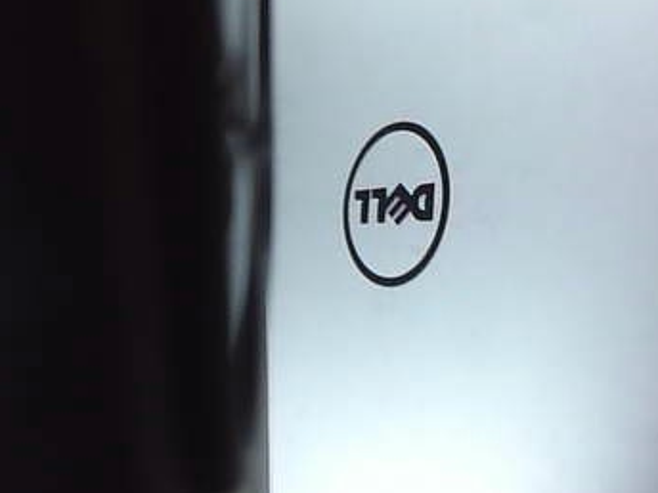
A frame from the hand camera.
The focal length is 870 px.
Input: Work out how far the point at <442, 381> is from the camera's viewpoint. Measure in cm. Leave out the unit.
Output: 19
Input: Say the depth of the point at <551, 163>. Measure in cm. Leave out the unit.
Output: 17
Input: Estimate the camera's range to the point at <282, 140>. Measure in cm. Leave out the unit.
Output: 26
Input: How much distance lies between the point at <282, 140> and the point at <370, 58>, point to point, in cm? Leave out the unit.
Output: 4
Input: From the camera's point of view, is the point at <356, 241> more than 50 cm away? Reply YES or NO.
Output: NO
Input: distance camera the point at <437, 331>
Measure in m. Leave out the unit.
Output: 0.19
